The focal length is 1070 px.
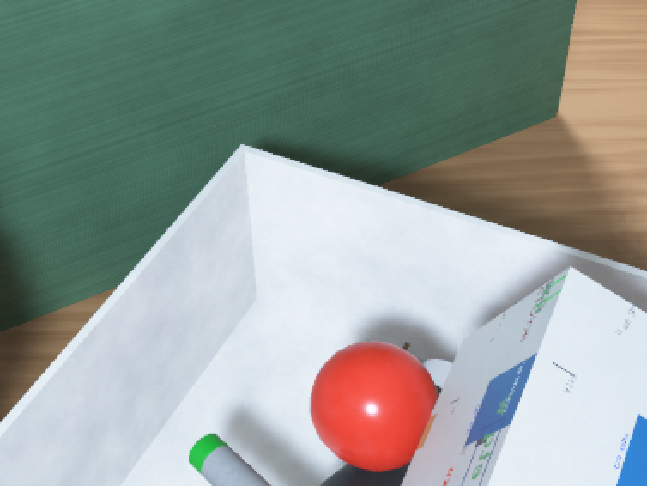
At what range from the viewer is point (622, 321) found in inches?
15.27

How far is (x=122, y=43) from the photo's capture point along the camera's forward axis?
0.559 m

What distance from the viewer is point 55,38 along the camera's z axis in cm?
53.7

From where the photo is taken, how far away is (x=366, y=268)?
23.31 inches

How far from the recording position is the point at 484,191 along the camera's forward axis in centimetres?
72.8

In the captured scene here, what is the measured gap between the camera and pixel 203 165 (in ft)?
2.106

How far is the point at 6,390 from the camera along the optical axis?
613 millimetres

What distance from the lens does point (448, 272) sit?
563 mm

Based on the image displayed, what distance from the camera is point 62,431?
1.612 ft

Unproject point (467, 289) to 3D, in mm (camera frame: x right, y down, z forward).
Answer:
(76, 24, 565)
